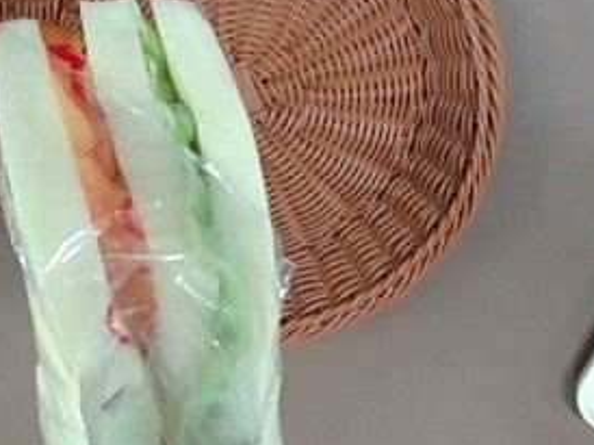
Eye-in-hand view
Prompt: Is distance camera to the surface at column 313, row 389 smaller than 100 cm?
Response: Yes

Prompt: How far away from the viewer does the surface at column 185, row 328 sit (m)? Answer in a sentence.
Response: The surface at column 185, row 328 sits 0.152 m from the camera.

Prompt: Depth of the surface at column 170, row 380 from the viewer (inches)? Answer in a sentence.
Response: Looking through the camera, the surface at column 170, row 380 is about 5.8 in away.

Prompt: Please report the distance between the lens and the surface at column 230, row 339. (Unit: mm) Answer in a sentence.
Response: The camera is separated from the surface at column 230, row 339 by 154 mm.

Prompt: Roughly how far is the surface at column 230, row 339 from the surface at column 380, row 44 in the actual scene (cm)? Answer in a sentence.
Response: From the surface at column 230, row 339 to the surface at column 380, row 44 it is 34.5 cm.

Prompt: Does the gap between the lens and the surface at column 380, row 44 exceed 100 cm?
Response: No

